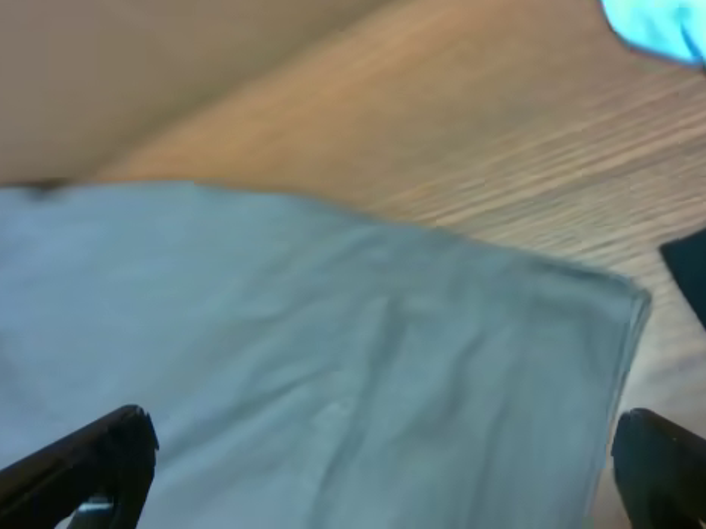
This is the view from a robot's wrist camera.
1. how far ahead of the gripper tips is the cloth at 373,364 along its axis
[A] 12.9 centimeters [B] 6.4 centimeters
A
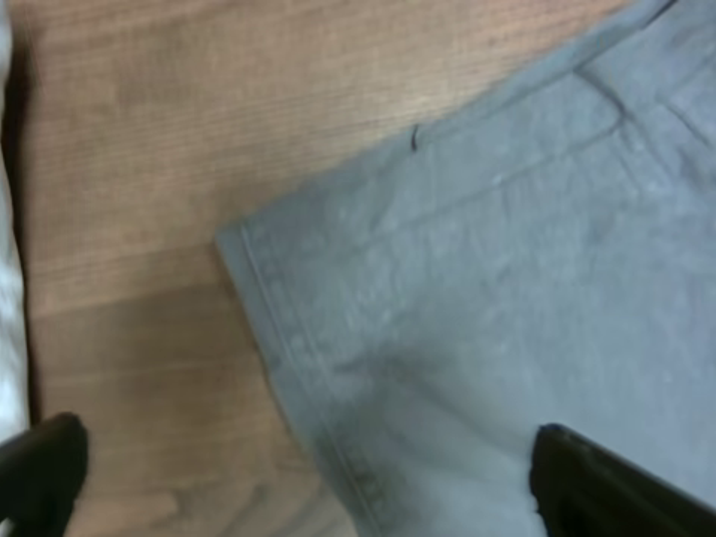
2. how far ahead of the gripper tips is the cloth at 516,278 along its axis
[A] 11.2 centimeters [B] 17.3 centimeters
A
